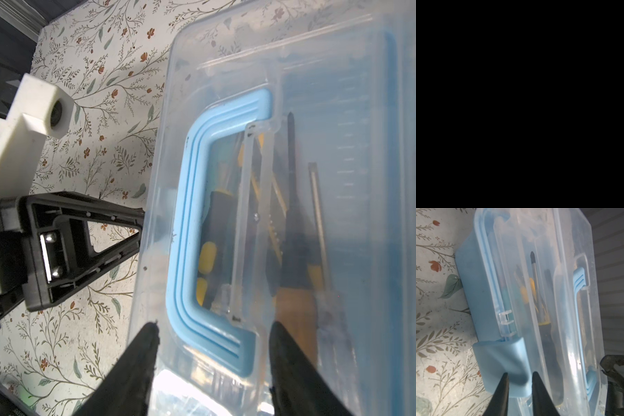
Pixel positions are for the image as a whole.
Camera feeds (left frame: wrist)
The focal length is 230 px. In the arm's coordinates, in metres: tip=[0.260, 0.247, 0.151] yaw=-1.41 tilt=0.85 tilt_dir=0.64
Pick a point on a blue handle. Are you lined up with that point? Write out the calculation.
Blue handle: at (192, 231)
Where the gripper would land if it went straight down: (283, 298)
Gap right in the image: about -0.023 m
Gap up in the image: about 0.044 m
Image right, in the arm's axes = (cos(yaw), sin(yaw)) = (cos(-1.41), sin(-1.41)) = (0.160, -0.987)
Image up, in the arm's axes = (-sin(yaw), cos(yaw)) = (0.987, 0.160)
Move = gap right * image right + gap up * image up = -0.023 * (0.160, -0.987) + 0.044 * (0.987, 0.160) = (0.040, 0.030) m
New position = tip + move = (0.260, 0.247) + (0.040, 0.030) = (0.300, 0.277) m
Distance to move = sqrt(0.040^2 + 0.030^2) = 0.050 m
Lined up (within 0.02 m)? 0.050 >= 0.02, so no
